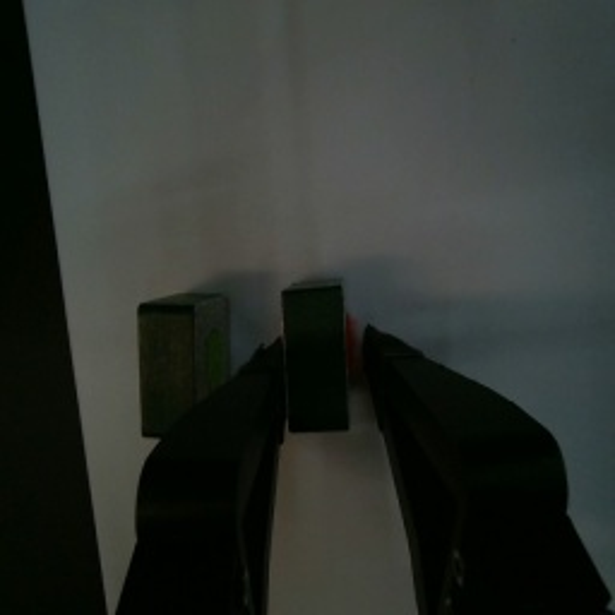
(1) At what distance from the camera does the point at (289,570) appear, in mm?
Solution: 169 mm
(2) whats closer to the camera the point at (347,284) or the point at (397,428)
Solution: the point at (397,428)
(3) How much farther from the camera is the point at (80,575) than the point at (464,87), in mm?
Solution: 36 mm
